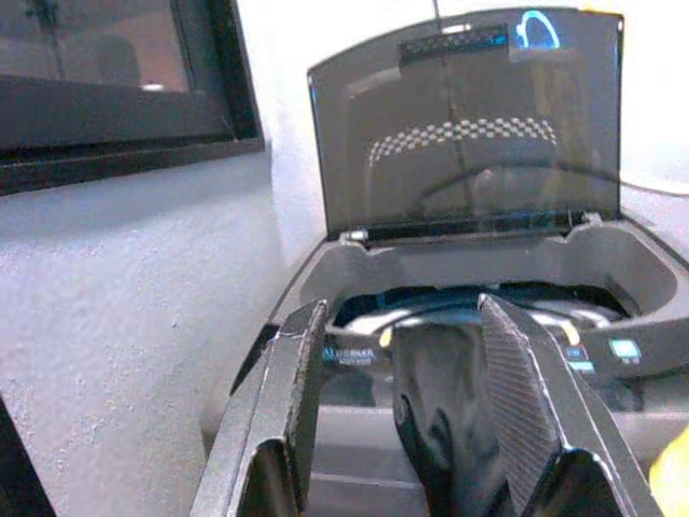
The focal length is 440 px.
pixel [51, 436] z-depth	385 mm
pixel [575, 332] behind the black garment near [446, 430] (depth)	57 mm
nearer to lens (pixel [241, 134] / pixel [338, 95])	Pixel [338, 95]
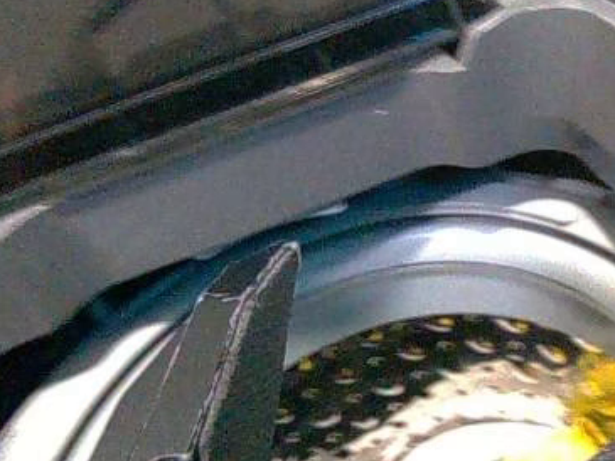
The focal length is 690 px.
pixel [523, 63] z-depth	361 mm
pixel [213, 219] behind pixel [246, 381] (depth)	333 mm
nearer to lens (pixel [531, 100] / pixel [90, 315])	Pixel [531, 100]
